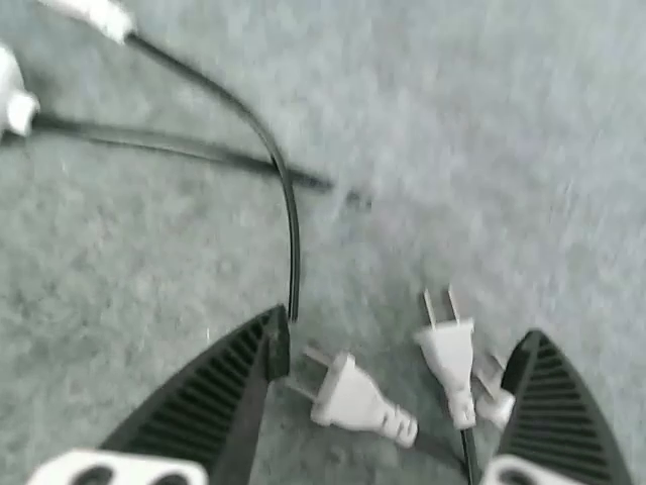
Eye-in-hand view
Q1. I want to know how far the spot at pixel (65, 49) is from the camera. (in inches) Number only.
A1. 7

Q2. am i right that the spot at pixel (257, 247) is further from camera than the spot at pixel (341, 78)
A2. No.

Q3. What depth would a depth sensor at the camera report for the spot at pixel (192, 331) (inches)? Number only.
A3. 6

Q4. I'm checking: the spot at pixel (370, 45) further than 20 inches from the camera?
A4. No.

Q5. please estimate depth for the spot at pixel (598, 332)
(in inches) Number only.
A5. 9

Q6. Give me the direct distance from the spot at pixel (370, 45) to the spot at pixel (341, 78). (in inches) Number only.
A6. 1

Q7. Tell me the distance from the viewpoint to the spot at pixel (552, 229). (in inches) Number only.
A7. 9

